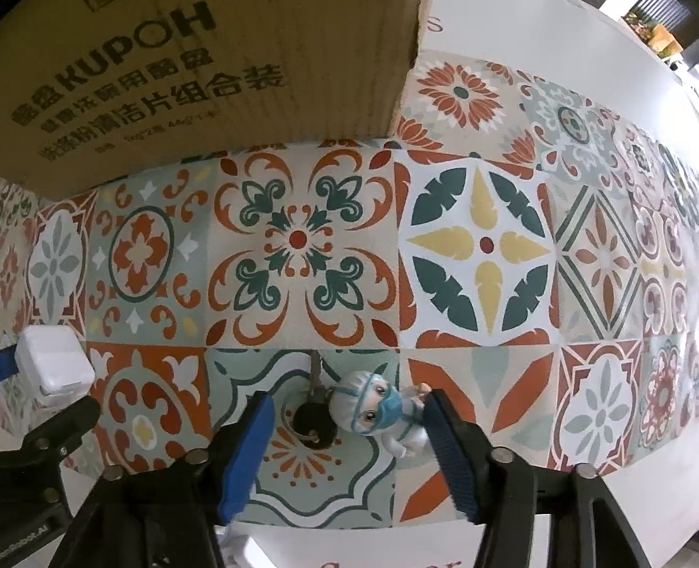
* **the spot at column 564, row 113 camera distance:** 15.6cm
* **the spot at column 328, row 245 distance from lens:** 14.1cm
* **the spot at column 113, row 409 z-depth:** 13.0cm
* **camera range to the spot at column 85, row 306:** 13.7cm
